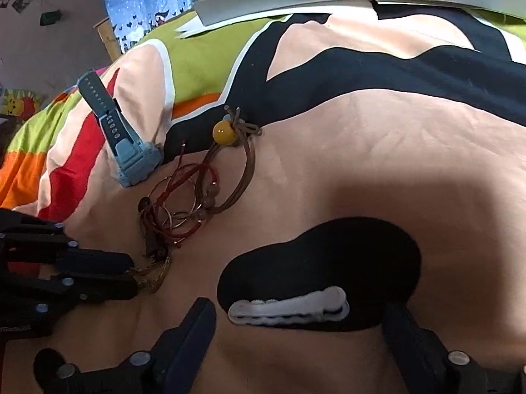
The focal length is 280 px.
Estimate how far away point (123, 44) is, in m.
0.947
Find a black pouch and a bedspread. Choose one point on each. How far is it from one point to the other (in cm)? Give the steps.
Black pouch: pixel (326, 263), depth ≈ 13.0 cm
Bedspread: pixel (485, 195), depth ≈ 10.4 cm
Difference across the image ≈ 7.6 cm
Depth difference = 13.0 − 10.4 = 2.6 cm
Distance = √(difference across the image² + depth difference²) = √(7.6² + 2.6²) = 8.0 cm
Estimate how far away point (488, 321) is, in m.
0.086
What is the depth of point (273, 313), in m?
0.123
